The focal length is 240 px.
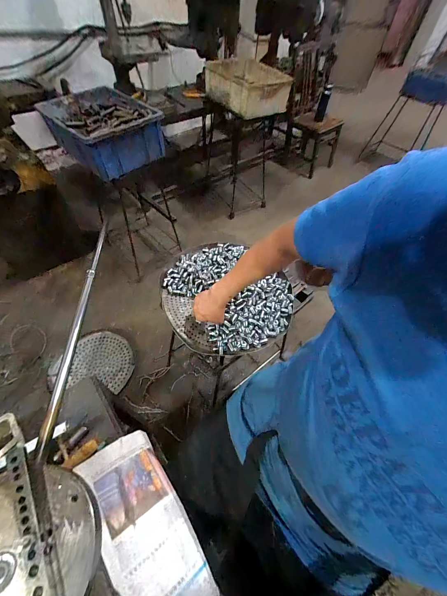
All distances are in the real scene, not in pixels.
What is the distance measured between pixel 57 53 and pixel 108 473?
2.590 metres

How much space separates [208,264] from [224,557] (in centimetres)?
64.5

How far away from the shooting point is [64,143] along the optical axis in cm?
119.9

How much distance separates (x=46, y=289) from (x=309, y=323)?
1606mm

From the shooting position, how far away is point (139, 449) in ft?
1.480

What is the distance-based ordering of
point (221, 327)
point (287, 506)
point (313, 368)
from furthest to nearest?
point (221, 327)
point (287, 506)
point (313, 368)

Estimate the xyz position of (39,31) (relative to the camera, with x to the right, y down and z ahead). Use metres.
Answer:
(-1.229, -1.775, 1.632)

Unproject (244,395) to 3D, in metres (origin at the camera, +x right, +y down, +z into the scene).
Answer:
(0.044, 0.204, 0.512)

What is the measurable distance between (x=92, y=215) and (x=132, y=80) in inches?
36.28

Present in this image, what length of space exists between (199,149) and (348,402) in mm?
2642

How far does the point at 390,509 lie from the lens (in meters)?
0.223

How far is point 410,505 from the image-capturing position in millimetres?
209

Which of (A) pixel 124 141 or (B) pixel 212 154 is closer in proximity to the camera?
(A) pixel 124 141

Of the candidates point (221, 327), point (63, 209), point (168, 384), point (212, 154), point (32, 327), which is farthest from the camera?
point (212, 154)

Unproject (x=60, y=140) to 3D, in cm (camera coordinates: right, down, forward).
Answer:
(-78.5, -76.1, 118.0)

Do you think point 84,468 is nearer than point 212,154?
Yes

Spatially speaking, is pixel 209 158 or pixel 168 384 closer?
pixel 168 384

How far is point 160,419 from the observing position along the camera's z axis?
3.670ft

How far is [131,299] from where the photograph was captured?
149.4cm

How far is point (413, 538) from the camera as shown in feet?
0.702

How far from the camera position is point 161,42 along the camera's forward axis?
1840 millimetres

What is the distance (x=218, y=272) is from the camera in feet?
2.349

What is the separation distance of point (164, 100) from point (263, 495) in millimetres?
2112
